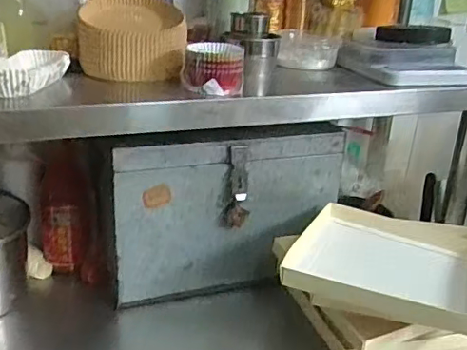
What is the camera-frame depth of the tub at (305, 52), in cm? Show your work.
Edge pixels: (278, 48), (337, 56)
Actual span across the view ≈ 9.9 cm
Apparent span = √((337 − 278)² + (56 − 48)²) = 60 px
Focal length ≈ 540 px
Distance from the camera = focal length × actual span ÷ apparent span = 540 × 9.9 ÷ 60 = 89.1 cm
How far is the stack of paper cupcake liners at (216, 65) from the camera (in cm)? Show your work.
Edge pixels: (181, 71), (243, 71)
Actual span across the view ≈ 8.1 cm
Apparent span = 243 − 181 = 62 px
Distance from the camera = focal length × actual span ÷ apparent span = 540 × 8.1 ÷ 62 = 70.5 cm
